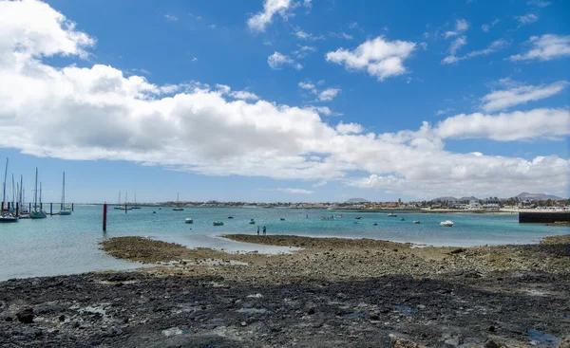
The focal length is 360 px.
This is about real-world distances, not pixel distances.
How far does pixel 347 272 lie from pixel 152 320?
13.6 meters

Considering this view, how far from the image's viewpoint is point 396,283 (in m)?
18.3

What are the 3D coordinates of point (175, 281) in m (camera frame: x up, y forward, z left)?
(-5.69, 19.33, 5.82)

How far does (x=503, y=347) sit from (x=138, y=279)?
58.2 ft

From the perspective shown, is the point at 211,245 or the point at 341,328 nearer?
the point at 341,328

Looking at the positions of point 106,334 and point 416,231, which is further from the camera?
point 416,231

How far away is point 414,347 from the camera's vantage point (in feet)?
28.6

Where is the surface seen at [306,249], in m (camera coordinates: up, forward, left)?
(-8.35, 40.06, -2.35)

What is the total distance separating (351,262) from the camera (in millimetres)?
28422

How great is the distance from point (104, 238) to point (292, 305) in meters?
42.7

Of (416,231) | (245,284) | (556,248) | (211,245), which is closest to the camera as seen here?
(245,284)

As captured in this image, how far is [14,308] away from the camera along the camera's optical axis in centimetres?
1417

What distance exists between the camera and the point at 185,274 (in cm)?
2277

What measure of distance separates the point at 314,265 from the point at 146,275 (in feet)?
38.2

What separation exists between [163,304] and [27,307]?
5102mm

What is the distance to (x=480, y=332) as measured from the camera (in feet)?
37.2

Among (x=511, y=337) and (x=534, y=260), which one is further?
(x=534, y=260)

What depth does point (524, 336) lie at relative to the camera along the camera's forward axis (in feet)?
36.1

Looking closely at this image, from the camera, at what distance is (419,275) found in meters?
21.5

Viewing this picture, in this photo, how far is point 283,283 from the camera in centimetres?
1878

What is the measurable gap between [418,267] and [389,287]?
8.25 m

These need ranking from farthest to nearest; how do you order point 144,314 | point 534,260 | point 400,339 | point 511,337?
point 534,260 → point 144,314 → point 511,337 → point 400,339

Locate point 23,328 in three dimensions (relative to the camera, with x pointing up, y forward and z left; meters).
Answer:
(-4.99, 11.76, 8.44)
